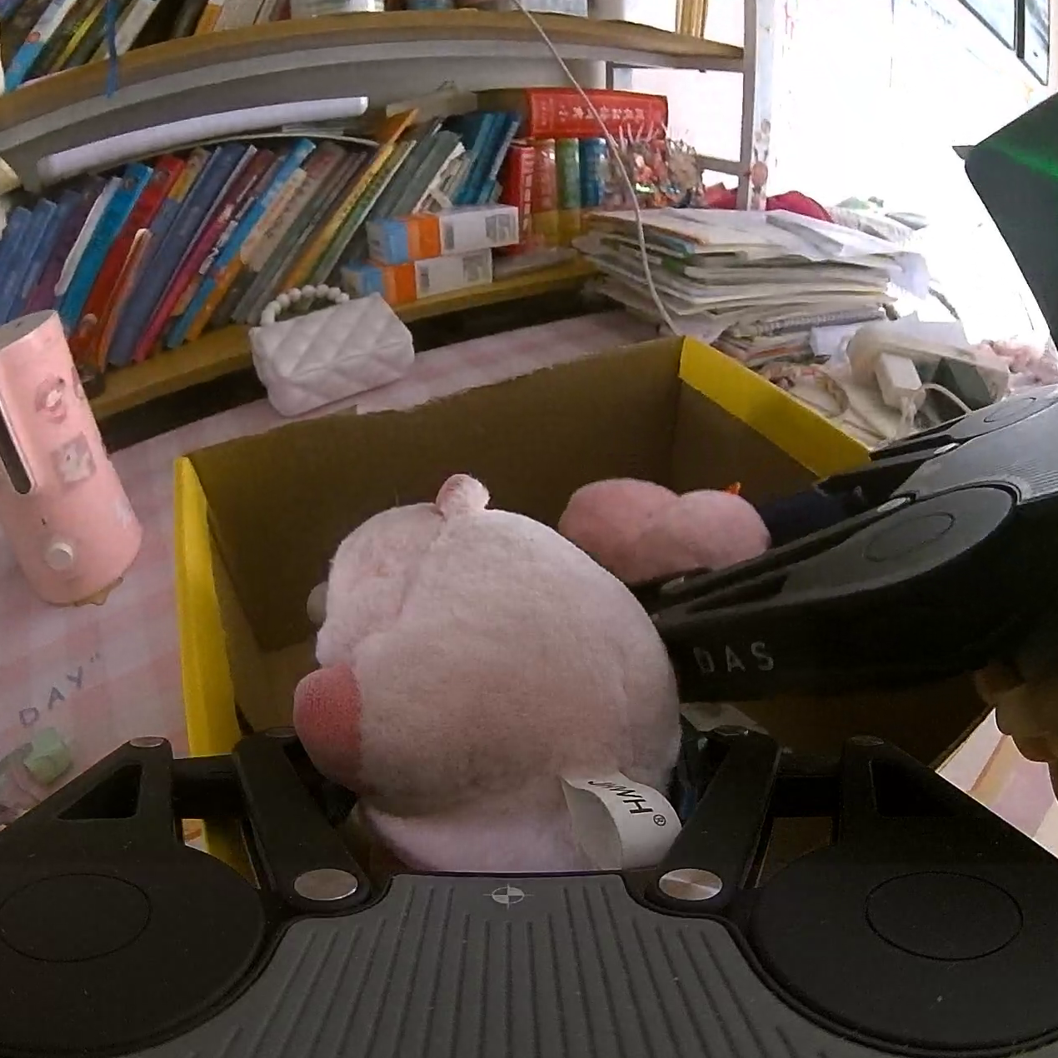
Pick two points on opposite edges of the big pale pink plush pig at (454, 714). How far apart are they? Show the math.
True size ~ 6.3 cm
Opposite edges: (359, 813), (600, 566)
Size in pixels = sqrt((600 - 359)**2 + (813 - 566)**2) = 345 px
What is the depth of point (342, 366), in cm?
46.2
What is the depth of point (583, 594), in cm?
10.9
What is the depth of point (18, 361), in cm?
23.0
